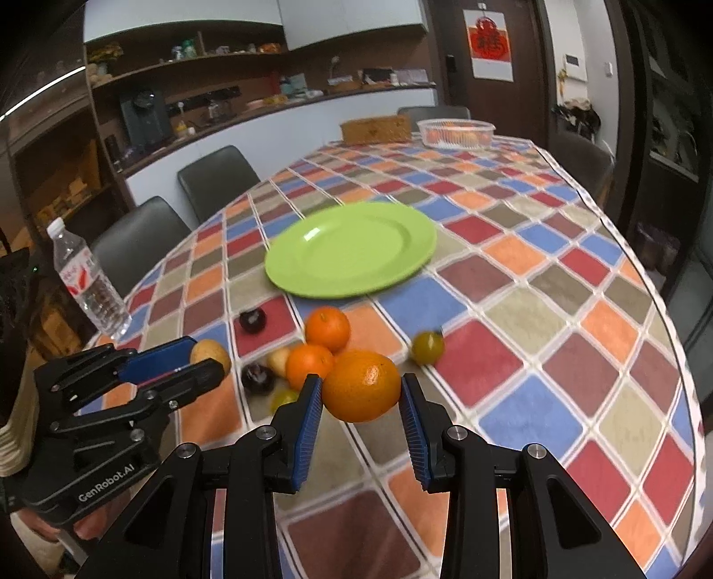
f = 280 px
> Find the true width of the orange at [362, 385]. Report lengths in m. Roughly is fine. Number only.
0.03
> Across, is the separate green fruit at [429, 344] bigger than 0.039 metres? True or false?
False.
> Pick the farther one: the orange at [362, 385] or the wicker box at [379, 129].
wicker box
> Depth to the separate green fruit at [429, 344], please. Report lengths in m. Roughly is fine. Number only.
0.20
